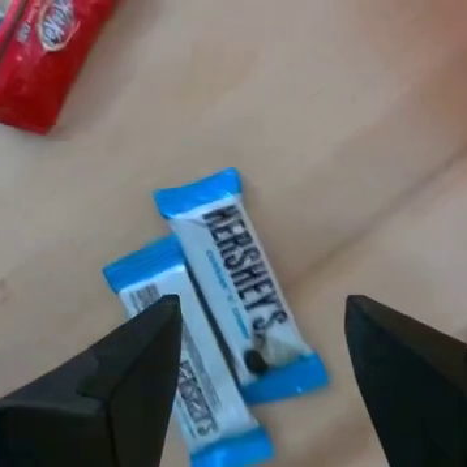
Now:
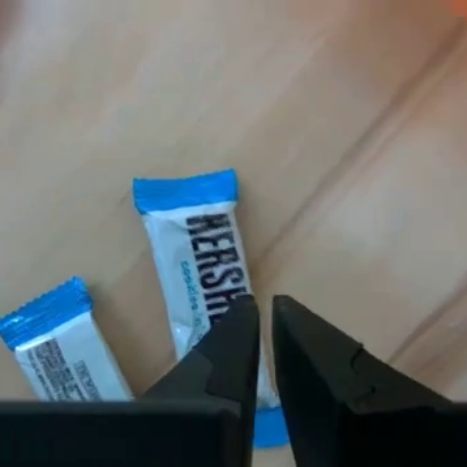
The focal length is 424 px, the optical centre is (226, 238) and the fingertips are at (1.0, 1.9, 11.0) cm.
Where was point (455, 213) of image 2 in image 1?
out of view
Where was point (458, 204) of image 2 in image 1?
out of view
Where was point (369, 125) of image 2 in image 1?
[438, 165]
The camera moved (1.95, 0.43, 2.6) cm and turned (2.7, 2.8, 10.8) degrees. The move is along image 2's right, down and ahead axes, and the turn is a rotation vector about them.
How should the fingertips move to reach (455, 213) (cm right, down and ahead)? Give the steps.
Same point in image 1: out of view, so can't triangulate
Depth ≈ 14.2 cm
Right of the camera = (x − centre x) × depth / focal length = (455 − 226) × 14.2 / 424 = 7.7 cm
Down from the camera = (y − centre y) × depth / focal length = (213 − 238) × 14.2 / 424 = -0.8 cm
From the fingertips = (right, down, depth) − fingertips = (7.7, -0.8, 14.2) − (1.0, 1.9, 11.0) = (6.7, -2.7, 3.2) cm
Would closing now pinch that exact spot? no
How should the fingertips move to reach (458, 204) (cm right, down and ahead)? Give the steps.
Same point in image 1: out of view, so can't triangulate
Depth ≈ 14.2 cm
Right of the camera = (x − centre x) × depth / focal length = (458 − 226) × 14.2 / 424 = 7.8 cm
Down from the camera = (y − centre y) × depth / focal length = (204 − 238) × 14.2 / 424 = -1.1 cm
From the fingertips = (right, down, depth) − fingertips = (7.8, -1.1, 14.2) − (1.0, 1.9, 11.0) = (6.8, -3.0, 3.2) cm
Would closing now pinch that exact spot? no
